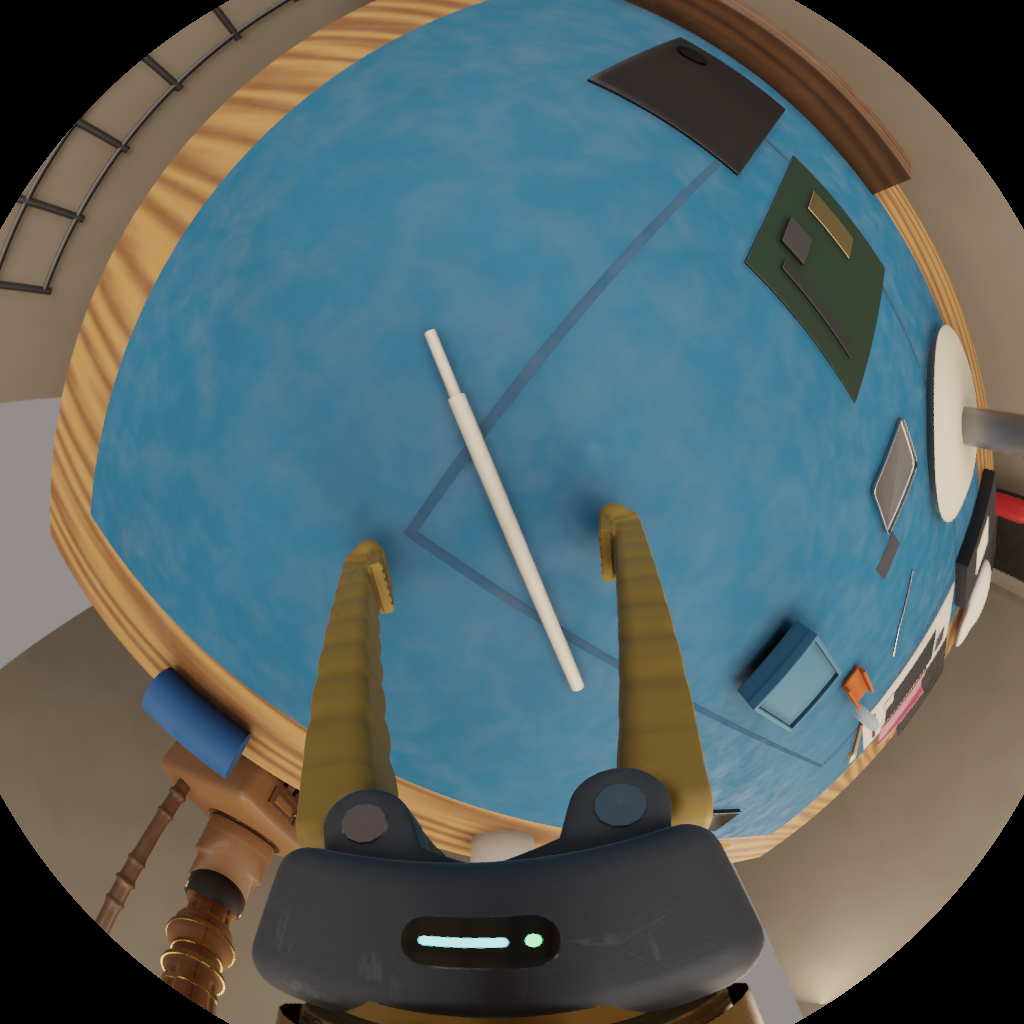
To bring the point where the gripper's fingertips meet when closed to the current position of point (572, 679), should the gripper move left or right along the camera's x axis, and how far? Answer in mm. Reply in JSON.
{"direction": "right", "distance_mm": 65}

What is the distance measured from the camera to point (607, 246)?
0.675 feet

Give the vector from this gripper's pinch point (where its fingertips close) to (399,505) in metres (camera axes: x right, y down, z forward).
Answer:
(-0.068, -0.030, 0.014)

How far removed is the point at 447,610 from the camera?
0.267 m

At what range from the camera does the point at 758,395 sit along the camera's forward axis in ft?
0.780

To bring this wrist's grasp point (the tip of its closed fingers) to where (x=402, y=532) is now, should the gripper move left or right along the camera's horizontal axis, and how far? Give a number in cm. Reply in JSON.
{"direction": "left", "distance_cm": 6.8}

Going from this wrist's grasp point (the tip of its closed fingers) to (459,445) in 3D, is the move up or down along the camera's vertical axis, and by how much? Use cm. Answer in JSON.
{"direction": "up", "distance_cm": 7.1}

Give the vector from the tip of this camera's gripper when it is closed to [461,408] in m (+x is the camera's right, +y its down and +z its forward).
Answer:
(-0.020, -0.093, -0.011)

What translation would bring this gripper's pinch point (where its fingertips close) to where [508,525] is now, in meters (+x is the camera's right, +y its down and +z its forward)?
(0.011, -0.016, 0.009)

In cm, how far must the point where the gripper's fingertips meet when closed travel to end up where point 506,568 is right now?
3.5

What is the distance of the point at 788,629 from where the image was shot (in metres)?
0.301

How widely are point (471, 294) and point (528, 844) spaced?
0.669 m

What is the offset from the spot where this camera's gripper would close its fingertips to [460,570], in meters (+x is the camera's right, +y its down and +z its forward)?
(-0.025, 0.018, 0.026)

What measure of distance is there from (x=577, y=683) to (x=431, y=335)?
0.296 metres

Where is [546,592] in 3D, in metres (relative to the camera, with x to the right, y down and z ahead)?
(0.027, 0.062, 0.268)

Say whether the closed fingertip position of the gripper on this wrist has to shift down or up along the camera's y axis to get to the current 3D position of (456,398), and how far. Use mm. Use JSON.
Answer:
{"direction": "up", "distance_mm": 99}

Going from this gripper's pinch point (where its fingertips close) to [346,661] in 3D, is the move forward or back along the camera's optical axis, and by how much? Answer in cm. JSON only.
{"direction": "back", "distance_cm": 13.1}

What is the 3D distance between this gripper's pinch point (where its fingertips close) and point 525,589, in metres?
0.054

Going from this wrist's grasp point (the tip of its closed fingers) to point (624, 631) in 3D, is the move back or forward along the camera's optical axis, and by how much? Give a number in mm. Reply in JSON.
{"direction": "back", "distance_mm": 129}

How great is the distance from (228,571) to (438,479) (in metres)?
0.226
